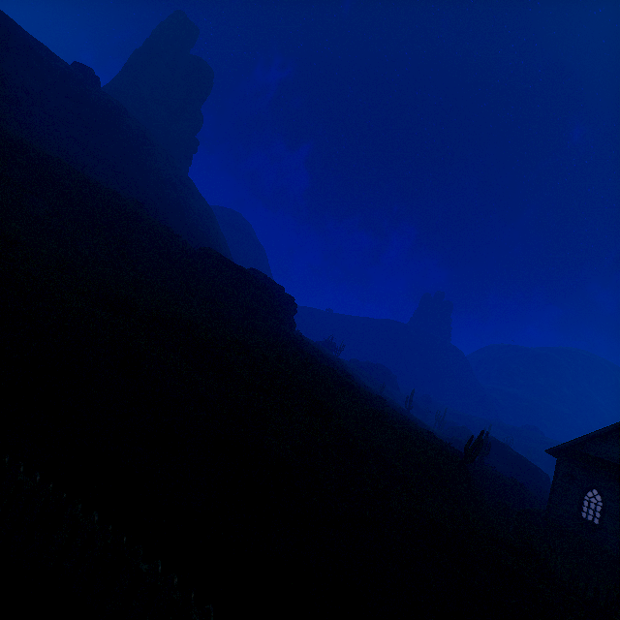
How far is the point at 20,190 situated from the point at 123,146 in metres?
30.6

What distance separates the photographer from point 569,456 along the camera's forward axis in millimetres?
20078

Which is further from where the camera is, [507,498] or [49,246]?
[507,498]

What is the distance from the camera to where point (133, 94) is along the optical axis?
57.8 metres

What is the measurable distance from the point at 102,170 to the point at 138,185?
523 cm

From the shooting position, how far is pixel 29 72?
33.8 metres

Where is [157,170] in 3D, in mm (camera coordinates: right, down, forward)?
(-24163, -22169, 49094)

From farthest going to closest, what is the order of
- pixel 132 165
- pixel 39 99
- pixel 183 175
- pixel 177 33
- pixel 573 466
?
pixel 177 33, pixel 183 175, pixel 132 165, pixel 39 99, pixel 573 466

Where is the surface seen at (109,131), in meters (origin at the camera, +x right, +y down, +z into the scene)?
(-27.83, -24.86, 43.12)

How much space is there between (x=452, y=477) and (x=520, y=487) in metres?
21.2

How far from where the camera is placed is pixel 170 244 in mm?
31328

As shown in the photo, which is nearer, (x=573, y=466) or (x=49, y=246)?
(x=49, y=246)

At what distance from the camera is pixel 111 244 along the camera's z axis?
23297 mm

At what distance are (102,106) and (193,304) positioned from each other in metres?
39.1

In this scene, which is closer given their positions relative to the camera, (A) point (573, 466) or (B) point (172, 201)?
(A) point (573, 466)

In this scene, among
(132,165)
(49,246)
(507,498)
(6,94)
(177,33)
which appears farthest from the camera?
(177,33)

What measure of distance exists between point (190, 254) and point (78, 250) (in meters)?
15.0

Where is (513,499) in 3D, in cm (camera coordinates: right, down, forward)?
(1834, 1703, 2788)

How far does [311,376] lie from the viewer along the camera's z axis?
22609 mm

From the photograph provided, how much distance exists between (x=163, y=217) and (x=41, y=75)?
750 inches

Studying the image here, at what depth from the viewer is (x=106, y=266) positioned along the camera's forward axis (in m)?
19.6

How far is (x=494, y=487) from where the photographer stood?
2711 cm

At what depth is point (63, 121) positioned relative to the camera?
121ft
